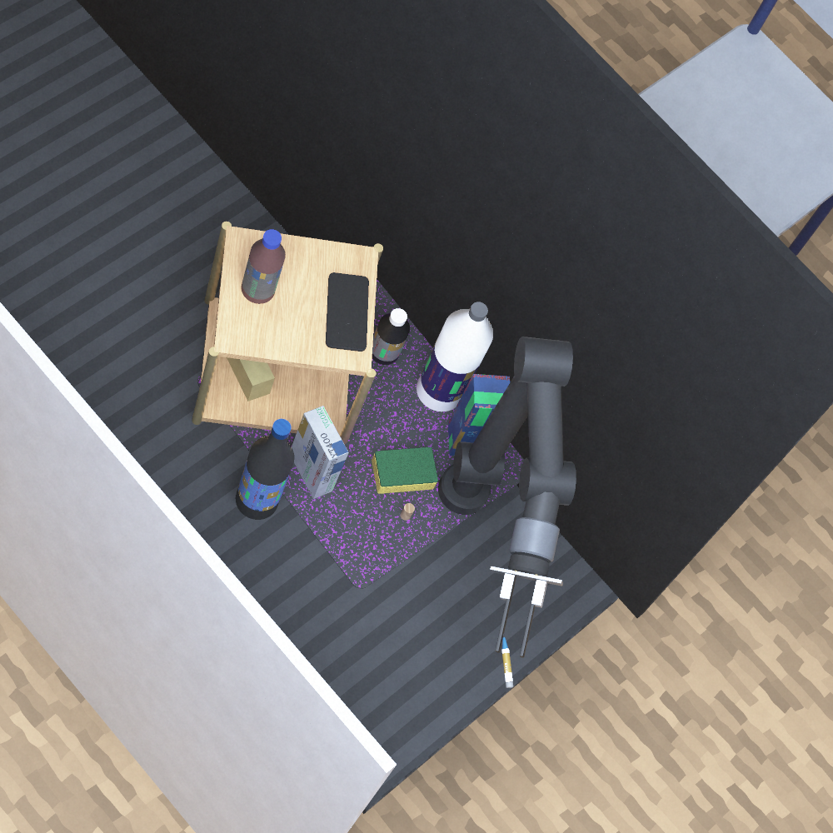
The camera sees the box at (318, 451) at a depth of 11 ft.
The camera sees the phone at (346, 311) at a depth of 11 ft.
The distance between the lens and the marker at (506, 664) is 10 ft.
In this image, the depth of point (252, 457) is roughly 11 ft.
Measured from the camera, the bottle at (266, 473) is 11 ft away.
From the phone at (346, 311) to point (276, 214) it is 4 ft.
